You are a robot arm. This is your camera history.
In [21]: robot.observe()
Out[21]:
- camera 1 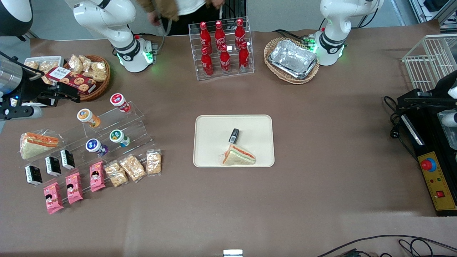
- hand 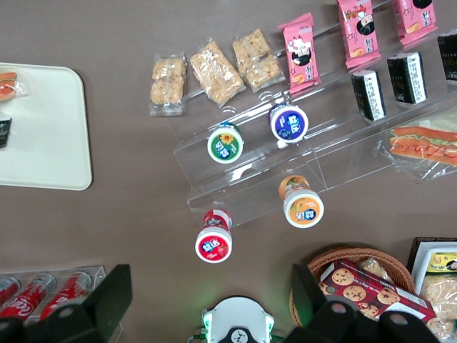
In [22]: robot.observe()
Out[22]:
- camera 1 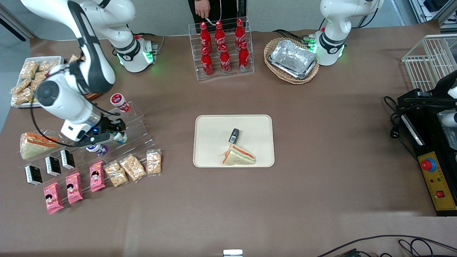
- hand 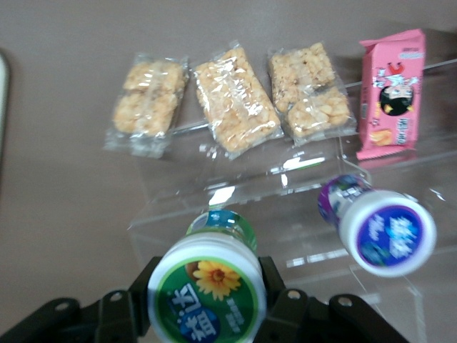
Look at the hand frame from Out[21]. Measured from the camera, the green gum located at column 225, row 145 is 17 inches away.
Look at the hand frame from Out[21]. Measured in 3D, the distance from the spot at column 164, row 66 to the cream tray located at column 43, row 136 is 13 inches.
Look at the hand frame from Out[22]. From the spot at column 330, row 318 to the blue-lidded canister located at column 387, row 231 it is 4 inches.
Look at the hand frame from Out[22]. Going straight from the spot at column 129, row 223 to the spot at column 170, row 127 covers 6 inches.
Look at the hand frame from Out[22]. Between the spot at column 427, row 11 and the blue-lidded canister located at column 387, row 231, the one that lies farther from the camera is the spot at column 427, row 11.
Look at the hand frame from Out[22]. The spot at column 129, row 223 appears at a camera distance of 14 inches.
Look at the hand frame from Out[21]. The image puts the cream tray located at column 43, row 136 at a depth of 24 inches.
